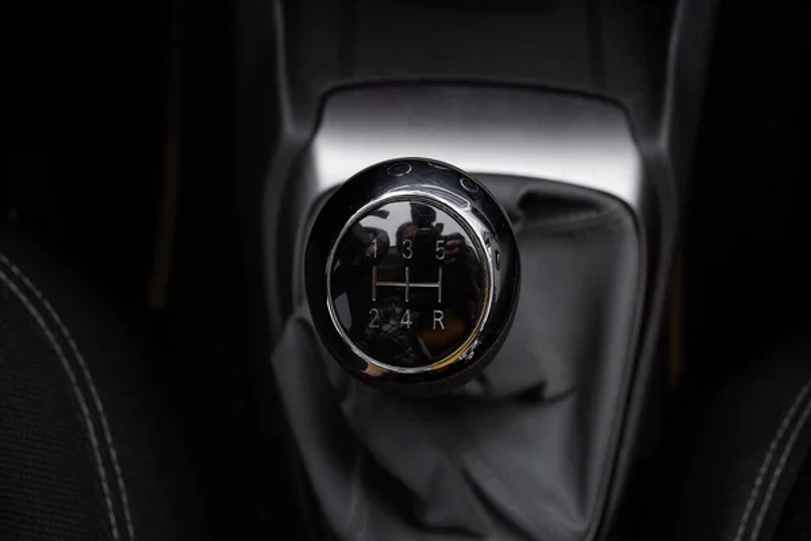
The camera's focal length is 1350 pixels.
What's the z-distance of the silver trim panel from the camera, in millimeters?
Roughly 495mm

